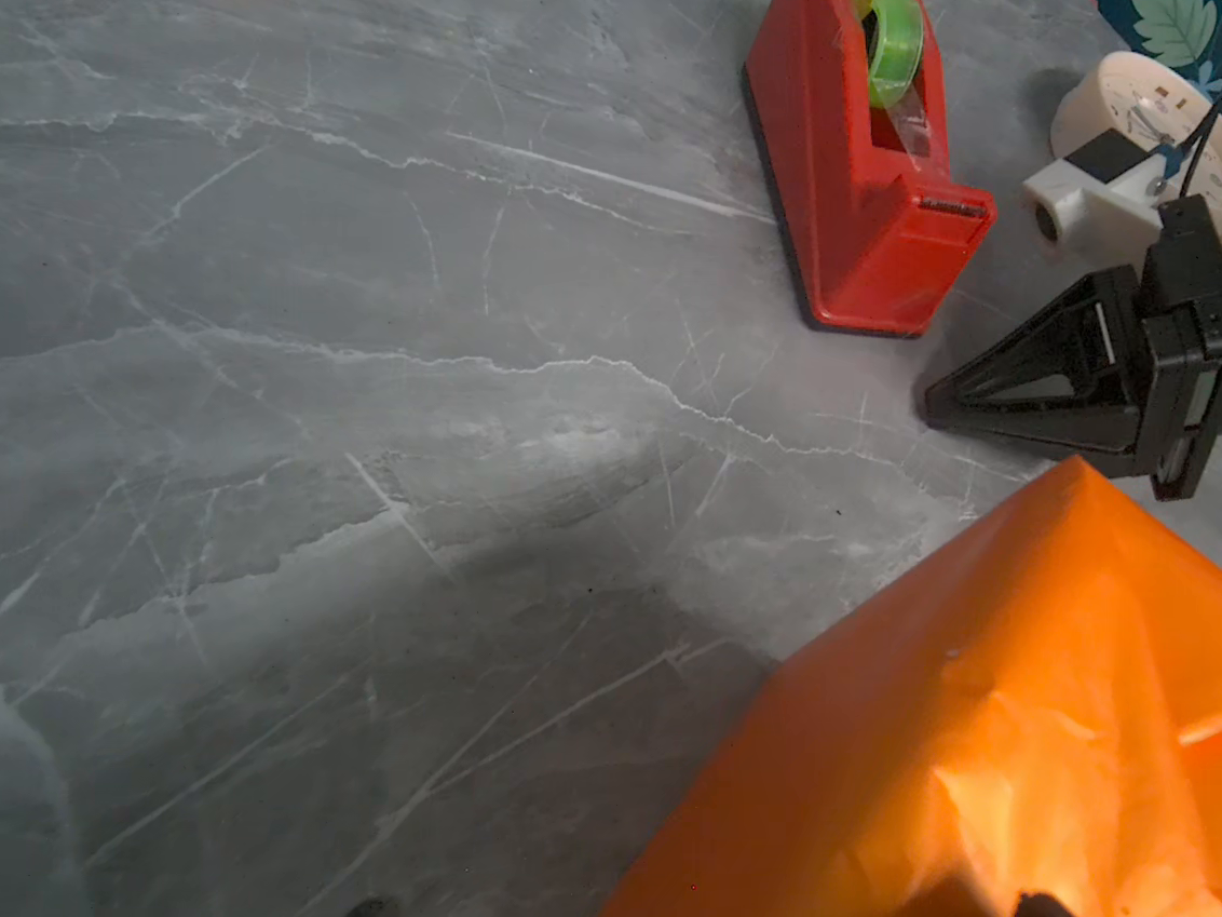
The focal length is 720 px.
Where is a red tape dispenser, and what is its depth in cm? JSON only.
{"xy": [884, 229], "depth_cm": 27.5}
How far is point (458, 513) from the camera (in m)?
0.23
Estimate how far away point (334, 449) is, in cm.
22.2
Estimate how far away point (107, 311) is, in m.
0.21
